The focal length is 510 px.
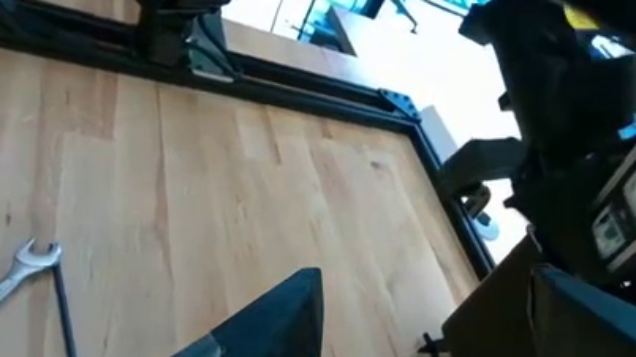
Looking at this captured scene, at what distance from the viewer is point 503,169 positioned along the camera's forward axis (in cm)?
28.3

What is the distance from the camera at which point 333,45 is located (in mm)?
1171

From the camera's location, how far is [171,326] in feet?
1.349

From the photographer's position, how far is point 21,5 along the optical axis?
1.893ft

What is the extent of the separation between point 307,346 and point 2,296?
0.363m

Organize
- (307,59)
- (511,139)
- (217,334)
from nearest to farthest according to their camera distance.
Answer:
(217,334) < (511,139) < (307,59)

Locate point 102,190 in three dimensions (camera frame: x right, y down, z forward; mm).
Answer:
(-189, 11, 478)

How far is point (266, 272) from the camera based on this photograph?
1.590 feet

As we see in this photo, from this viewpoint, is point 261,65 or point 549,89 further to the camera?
point 261,65

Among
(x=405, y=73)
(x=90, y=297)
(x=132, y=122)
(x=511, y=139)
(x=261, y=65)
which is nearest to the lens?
(x=511, y=139)

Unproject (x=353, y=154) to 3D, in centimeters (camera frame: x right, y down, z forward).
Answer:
(4.9, -3.2, 68.1)

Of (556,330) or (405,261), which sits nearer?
(556,330)

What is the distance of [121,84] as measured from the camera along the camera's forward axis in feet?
1.931

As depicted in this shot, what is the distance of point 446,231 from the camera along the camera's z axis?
2.125 feet

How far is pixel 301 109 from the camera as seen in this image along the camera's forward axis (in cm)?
69.8

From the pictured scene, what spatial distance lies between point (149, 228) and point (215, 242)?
5.8 cm

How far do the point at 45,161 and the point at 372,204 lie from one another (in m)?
0.341

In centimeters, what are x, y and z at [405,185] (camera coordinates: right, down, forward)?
(12.0, 1.0, 68.2)

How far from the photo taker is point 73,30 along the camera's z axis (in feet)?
1.970

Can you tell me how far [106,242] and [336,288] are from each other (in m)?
0.209

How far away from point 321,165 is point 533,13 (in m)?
0.350

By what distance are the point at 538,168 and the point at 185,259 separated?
0.306 m
